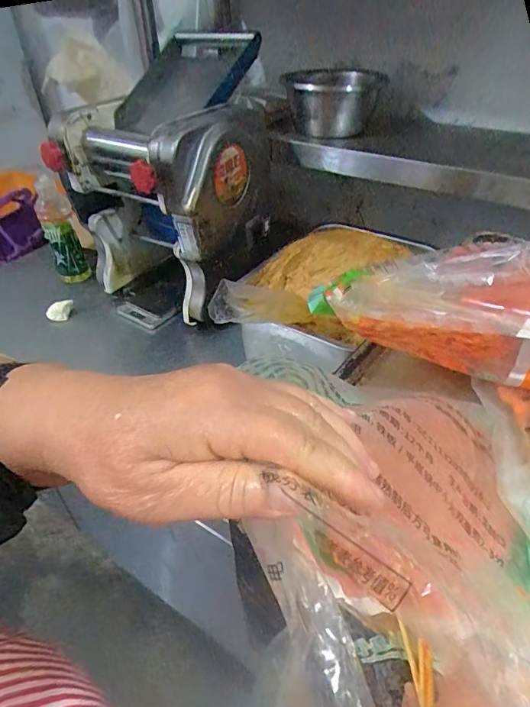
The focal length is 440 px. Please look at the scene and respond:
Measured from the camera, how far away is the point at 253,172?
77.8 centimetres

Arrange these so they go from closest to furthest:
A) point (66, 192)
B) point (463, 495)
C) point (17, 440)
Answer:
point (17, 440)
point (463, 495)
point (66, 192)

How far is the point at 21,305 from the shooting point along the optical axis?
1047 mm

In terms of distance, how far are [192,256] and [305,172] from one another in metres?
0.284

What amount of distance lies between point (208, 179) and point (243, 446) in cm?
62.1

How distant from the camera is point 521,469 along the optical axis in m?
0.349

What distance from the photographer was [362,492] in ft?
0.574

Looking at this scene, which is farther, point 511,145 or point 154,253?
point 154,253

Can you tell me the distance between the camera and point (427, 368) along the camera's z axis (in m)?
0.482

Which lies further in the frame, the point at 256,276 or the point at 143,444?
the point at 256,276

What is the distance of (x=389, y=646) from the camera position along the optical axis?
0.858 ft

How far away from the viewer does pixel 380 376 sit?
477 mm

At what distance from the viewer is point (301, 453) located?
16.6cm

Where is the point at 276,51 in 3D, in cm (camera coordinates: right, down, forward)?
(2.3, -62.6, 91.6)

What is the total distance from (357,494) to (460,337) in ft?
0.809

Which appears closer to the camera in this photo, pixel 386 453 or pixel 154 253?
pixel 386 453

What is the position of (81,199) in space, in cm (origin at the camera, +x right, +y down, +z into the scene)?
(-35.8, -30.0, 86.0)

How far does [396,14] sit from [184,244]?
0.541m

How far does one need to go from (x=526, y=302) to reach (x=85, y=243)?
0.941m

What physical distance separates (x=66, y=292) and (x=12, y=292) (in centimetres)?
19.0

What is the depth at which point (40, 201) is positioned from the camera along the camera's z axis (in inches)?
37.55

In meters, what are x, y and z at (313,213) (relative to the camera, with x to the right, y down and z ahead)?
(0.103, -0.297, 0.936)

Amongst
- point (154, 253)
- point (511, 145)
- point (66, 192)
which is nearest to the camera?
point (511, 145)
